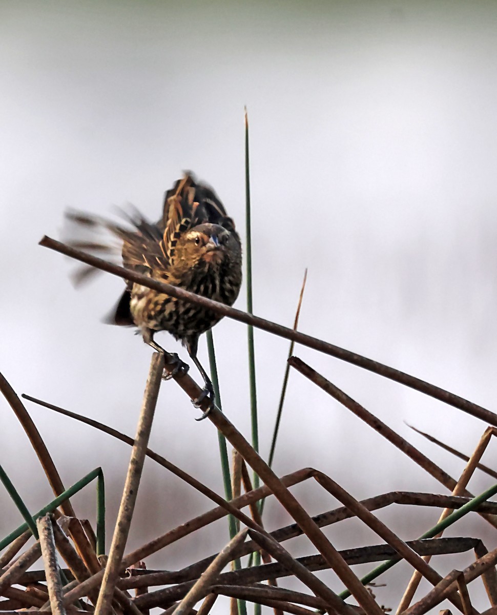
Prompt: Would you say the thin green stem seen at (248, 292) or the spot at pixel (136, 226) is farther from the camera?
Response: The spot at pixel (136, 226) is further away.

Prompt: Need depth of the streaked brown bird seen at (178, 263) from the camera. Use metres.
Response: The streaked brown bird seen at (178, 263) sits about 0.774 metres away.

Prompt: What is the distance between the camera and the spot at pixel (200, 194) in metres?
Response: I'd say 0.780 metres.

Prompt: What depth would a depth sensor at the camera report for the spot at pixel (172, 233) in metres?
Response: I'd estimate 0.776 metres.

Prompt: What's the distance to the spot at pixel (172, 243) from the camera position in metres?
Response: 0.774 metres from the camera.

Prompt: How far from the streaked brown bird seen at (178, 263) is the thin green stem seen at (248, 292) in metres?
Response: Close to 0.147 metres.

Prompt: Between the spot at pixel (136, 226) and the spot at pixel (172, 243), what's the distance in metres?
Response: 0.039 metres or so.

